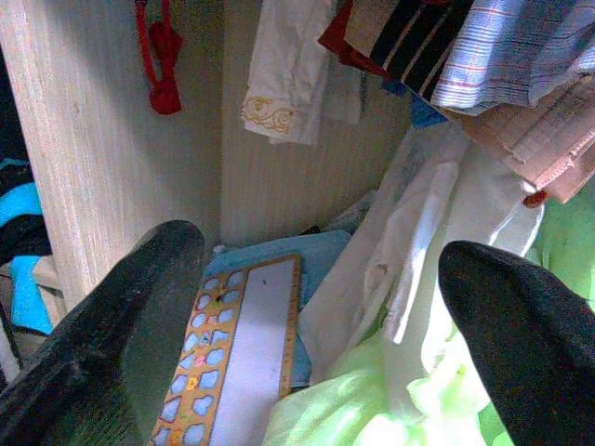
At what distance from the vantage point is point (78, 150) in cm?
36.6

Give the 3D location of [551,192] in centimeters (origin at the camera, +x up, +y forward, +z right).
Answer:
(1.5, 17.9, 12.0)

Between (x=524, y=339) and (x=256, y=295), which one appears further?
(x=256, y=295)

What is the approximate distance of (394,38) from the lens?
0.27m

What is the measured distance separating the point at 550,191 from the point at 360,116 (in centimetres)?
41.9

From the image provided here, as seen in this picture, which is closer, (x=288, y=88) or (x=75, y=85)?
(x=75, y=85)

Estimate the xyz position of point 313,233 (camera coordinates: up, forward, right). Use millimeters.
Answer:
(-19, 697, 25)

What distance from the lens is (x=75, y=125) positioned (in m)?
0.35

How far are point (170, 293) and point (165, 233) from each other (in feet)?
0.05

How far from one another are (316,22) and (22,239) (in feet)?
1.32

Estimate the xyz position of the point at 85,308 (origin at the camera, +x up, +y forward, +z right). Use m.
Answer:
(-0.014, 0.063, -0.036)

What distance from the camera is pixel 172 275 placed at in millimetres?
78

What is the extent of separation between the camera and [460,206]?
0.849 feet

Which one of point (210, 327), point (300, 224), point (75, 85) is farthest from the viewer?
point (300, 224)

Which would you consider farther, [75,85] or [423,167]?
[75,85]

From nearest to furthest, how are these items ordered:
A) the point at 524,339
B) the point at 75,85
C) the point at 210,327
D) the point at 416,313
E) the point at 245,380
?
the point at 524,339 → the point at 416,313 → the point at 75,85 → the point at 245,380 → the point at 210,327

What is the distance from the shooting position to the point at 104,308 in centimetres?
6.3

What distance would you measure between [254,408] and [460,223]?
1.217ft

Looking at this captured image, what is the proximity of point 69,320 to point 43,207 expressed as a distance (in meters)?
0.38

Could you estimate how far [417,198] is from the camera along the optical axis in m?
0.29

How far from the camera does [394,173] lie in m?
0.48

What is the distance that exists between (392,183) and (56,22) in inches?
14.94

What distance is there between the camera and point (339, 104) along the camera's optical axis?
56.2 cm
